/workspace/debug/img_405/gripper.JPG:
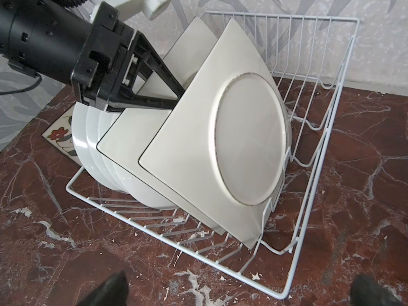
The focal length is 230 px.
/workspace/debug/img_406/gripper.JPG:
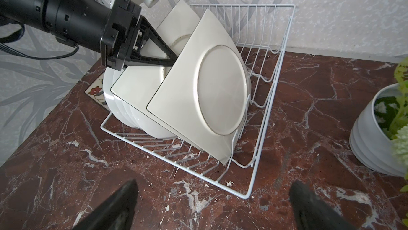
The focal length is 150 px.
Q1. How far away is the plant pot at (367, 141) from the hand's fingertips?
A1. About 30.0 centimeters.

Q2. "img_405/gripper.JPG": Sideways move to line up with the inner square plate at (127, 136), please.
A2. 10.6 centimeters to the left.

